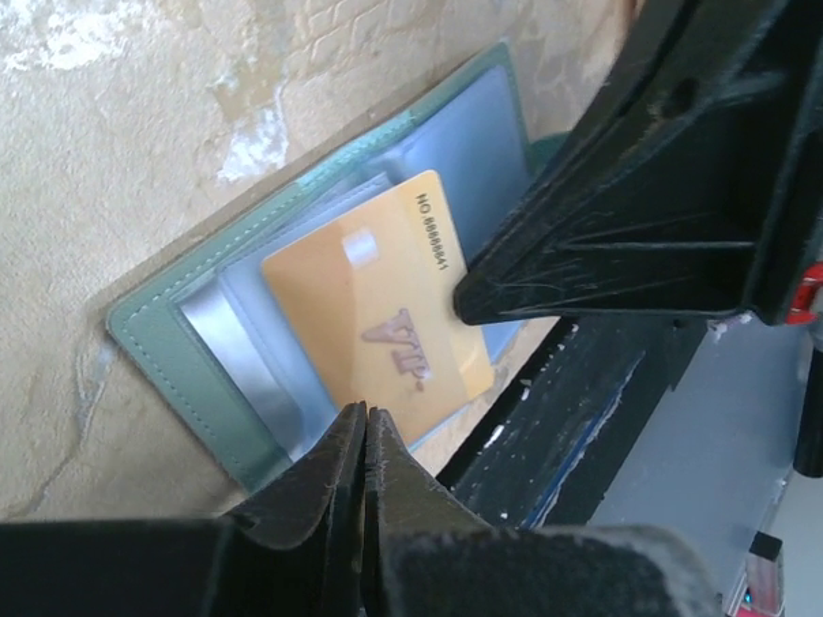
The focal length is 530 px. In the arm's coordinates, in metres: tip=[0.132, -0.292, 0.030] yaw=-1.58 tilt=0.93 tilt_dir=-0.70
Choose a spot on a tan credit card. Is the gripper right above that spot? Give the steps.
Tan credit card: at (361, 286)
Going straight down, the gripper lands at: (330, 404)
Gap right in the image ≈ 0.004 m
Gap up in the image ≈ 0.036 m
Image right, in the arm's axes = (cos(yaw), sin(yaw)) = (cos(-1.58), sin(-1.58)) = (-0.009, -1.000)
Image up, in the arm's axes = (-sin(yaw), cos(yaw)) = (1.000, -0.009)
Move = gap right × image right + gap up × image up = 0.004 × (-0.009, -1.000) + 0.036 × (1.000, -0.009) = (0.036, -0.004) m
New position = tip + move = (0.132, -0.292) + (0.036, -0.004) = (0.168, -0.296) m
Distance to move = √(0.036² + (-0.004)²) = 0.036 m
Lined up (within 0.02 m)? 0.036 ≥ 0.02, so no
